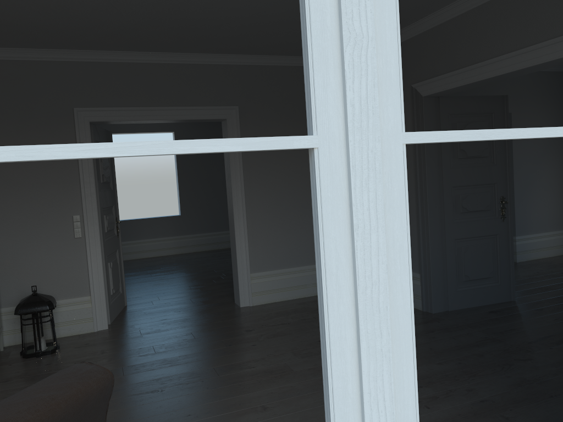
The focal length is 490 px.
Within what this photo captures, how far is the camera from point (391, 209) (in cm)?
74

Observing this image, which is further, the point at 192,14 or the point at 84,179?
the point at 84,179

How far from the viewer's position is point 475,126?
4.72 meters

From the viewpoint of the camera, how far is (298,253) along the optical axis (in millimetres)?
5633

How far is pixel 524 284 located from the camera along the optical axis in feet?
18.3

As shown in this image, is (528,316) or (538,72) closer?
(528,316)

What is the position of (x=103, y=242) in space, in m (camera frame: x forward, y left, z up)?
(5.02, 1.83, -0.36)

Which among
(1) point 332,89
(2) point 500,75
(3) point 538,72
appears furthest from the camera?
(3) point 538,72

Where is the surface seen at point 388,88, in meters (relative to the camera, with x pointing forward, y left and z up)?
(0.73, -0.16, 0.18)

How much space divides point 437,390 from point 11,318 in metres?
3.82

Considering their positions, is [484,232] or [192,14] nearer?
[192,14]

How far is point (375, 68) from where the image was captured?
0.71m

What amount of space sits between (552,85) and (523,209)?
1836 mm

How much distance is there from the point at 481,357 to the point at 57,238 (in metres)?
3.89

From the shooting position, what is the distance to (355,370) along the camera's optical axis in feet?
2.40

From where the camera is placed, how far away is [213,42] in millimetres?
4694

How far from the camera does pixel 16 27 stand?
3894 millimetres

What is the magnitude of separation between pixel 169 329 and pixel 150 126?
569cm

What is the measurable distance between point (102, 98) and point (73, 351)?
2.40 metres

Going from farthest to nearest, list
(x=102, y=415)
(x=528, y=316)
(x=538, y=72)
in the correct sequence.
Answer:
1. (x=538, y=72)
2. (x=528, y=316)
3. (x=102, y=415)

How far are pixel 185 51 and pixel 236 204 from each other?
1.66 meters

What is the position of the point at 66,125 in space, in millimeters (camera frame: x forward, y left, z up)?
(4700, 2075, 794)

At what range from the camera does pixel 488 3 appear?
3757mm
